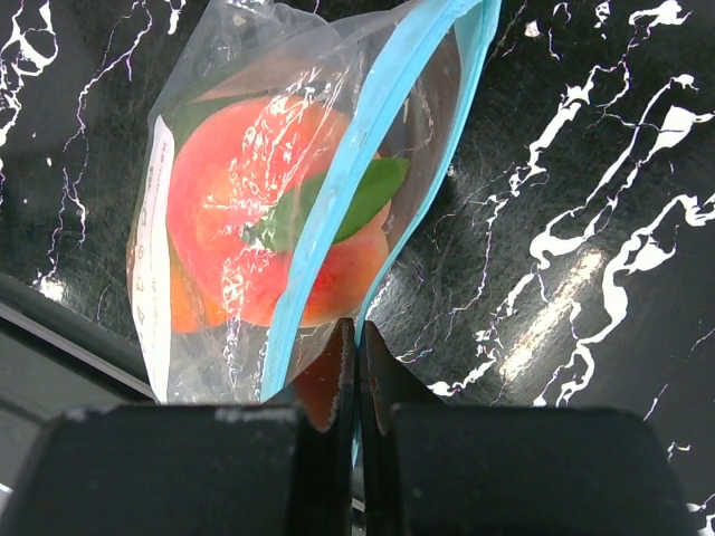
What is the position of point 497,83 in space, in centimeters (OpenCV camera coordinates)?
(6.3, -8.8, 20.3)

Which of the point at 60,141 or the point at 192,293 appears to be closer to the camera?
the point at 192,293

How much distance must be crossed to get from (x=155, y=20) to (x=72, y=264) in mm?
146

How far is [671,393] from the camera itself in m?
0.239

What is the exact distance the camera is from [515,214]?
220 mm

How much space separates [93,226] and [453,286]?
206 mm

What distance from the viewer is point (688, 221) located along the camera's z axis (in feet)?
0.693

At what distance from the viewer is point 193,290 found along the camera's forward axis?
0.514 ft

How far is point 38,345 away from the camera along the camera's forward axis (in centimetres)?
27.9

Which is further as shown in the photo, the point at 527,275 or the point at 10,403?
the point at 10,403

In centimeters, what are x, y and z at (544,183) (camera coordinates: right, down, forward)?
(9.0, -4.4, 21.4)

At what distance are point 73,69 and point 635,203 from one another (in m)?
0.291

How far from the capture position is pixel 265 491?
0.030m

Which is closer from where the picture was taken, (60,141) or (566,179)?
(566,179)

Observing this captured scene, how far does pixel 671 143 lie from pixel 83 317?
336 millimetres

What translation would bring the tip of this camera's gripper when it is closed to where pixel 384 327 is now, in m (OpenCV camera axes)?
(0.015, 0.012, 0.098)

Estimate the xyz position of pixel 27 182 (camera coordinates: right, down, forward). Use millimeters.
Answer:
(-190, -51, 245)

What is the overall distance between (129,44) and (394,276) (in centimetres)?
17.9

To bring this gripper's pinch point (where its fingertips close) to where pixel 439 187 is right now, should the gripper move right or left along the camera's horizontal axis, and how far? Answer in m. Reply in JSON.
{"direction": "right", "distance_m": 0.041}

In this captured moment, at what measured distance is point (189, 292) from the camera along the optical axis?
15.7 cm

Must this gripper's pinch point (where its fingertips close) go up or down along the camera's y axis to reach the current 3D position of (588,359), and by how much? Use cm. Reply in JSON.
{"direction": "down", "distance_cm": 2.8}

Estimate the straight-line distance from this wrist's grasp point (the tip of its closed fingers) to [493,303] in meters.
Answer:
0.112

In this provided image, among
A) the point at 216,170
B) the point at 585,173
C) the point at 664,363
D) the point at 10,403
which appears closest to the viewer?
the point at 216,170

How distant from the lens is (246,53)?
0.197m

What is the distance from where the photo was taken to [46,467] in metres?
0.031

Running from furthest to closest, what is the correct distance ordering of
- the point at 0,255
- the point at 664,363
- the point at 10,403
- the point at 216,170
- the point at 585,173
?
1. the point at 10,403
2. the point at 0,255
3. the point at 664,363
4. the point at 585,173
5. the point at 216,170

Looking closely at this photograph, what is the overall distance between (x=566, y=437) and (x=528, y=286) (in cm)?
21.1
